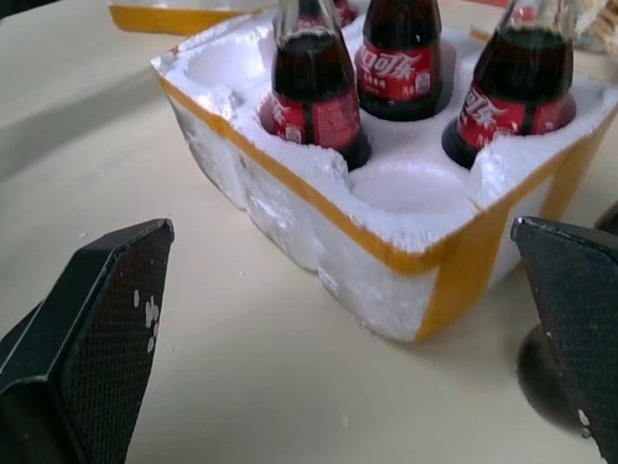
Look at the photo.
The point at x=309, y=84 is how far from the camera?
Its depth is about 10.2 inches.
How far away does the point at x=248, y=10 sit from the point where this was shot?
Close to 20.3 inches.
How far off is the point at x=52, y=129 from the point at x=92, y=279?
Close to 18.6 inches.
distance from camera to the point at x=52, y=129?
It's about 18.4 inches away.
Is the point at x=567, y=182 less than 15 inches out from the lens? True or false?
true
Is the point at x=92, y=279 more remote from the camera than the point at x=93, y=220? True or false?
false
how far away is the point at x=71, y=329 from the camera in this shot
I'd say 2.4 inches.
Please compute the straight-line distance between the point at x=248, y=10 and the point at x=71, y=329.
Around 20.6 inches.
